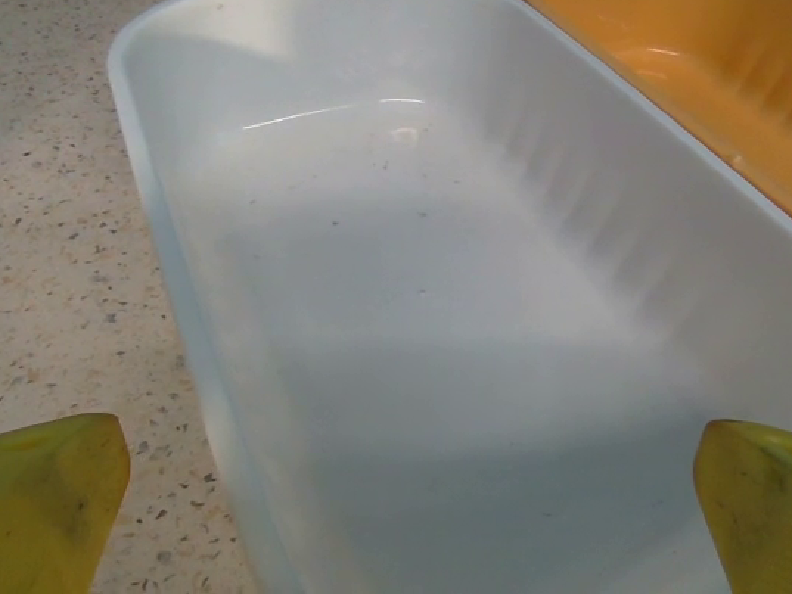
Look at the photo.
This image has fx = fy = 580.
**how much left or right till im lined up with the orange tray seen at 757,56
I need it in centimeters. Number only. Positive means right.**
19.0

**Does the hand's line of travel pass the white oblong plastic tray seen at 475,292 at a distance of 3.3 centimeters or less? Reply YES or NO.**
NO.

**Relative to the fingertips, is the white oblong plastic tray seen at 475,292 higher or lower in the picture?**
Higher.

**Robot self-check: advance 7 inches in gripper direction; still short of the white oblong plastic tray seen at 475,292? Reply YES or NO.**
NO.

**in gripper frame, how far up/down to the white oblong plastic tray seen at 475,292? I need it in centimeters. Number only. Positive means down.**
4.1

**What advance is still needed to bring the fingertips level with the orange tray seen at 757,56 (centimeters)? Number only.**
26.1

